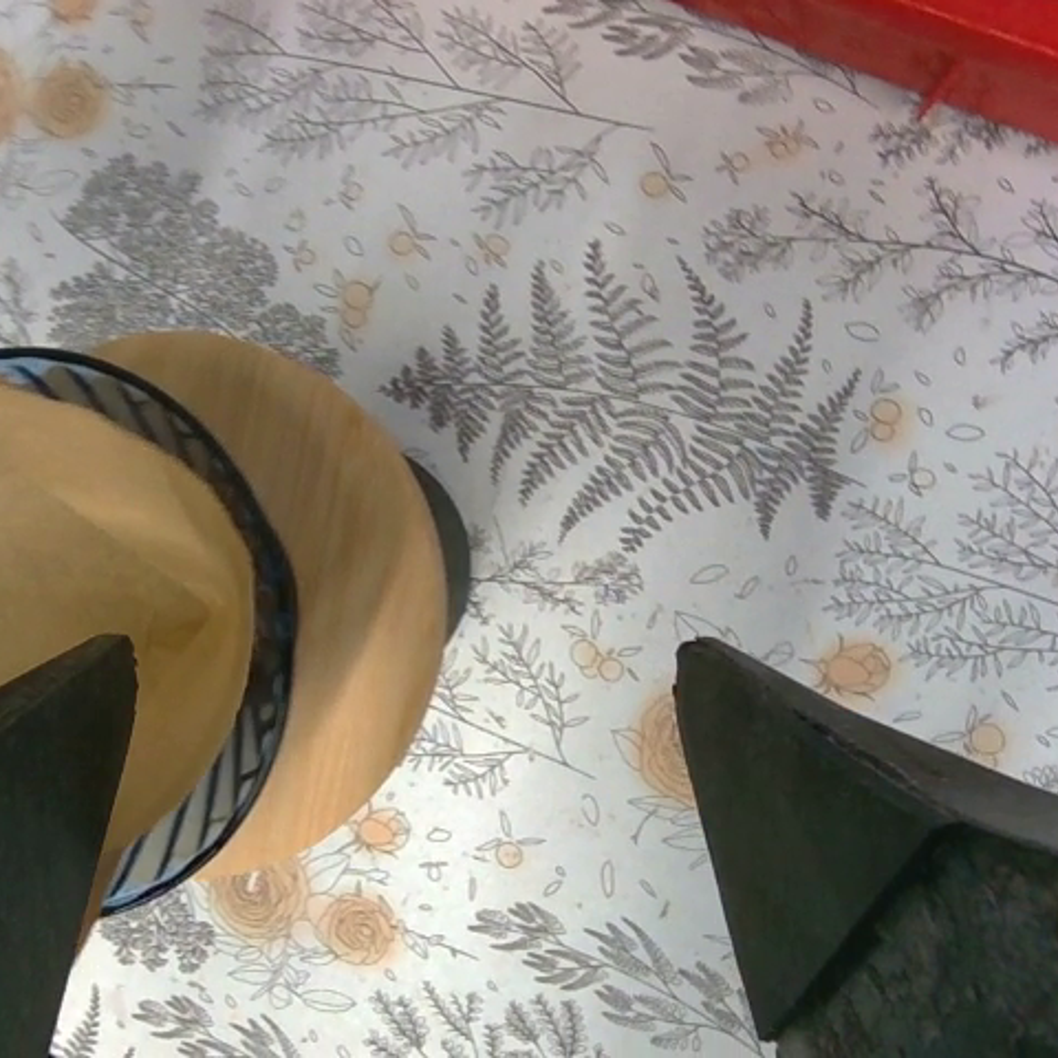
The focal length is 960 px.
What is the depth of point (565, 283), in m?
0.326
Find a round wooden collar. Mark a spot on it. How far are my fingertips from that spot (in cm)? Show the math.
Where the fingertips would meet: at (402, 657), depth ≈ 14.9 cm
Round wooden collar: at (318, 457), depth ≈ 19.8 cm
Ahead = object depth − fingertip depth = 19.8 − 14.9 = 4.9 cm
Right of the fingertips ≈ -1.8 cm
Down from the fingertips ≈ -3.5 cm
Distance = √(ahead² + right² + down²) = √(4.9² + (-1.8)² + (-3.5)²) = 6.3 cm
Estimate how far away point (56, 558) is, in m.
0.140
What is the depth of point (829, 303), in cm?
30.8
